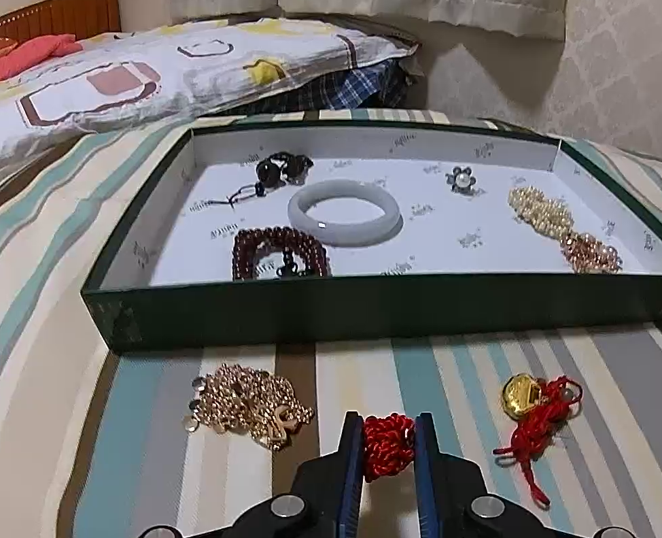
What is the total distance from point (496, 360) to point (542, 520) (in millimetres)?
76

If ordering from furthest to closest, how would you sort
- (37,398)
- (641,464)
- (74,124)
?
(74,124), (37,398), (641,464)

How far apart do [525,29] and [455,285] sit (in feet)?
2.73

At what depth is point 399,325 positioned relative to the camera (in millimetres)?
175

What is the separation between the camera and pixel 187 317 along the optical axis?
0.16 meters

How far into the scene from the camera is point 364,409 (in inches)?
5.93

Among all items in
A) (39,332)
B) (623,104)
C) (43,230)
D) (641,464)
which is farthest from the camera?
(623,104)

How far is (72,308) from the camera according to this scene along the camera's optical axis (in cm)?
19.7

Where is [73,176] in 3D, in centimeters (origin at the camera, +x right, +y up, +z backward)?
(-25.2, 9.6, -34.7)

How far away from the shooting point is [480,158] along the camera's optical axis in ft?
1.13

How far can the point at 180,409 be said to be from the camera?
150mm

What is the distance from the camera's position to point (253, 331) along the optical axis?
0.17 metres

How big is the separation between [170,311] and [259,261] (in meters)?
0.07

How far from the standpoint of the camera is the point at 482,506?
6.9 cm

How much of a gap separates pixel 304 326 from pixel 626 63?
3.043ft

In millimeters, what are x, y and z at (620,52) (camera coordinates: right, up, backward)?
(589, 497, -655)

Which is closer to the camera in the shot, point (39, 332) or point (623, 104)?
point (39, 332)

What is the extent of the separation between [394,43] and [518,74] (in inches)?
12.41

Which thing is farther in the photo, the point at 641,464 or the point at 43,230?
the point at 43,230

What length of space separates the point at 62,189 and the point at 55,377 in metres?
0.24

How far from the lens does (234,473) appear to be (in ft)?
0.42

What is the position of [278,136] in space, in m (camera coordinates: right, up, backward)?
(-0.044, 0.108, -0.328)

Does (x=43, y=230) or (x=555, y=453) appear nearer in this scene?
(x=555, y=453)
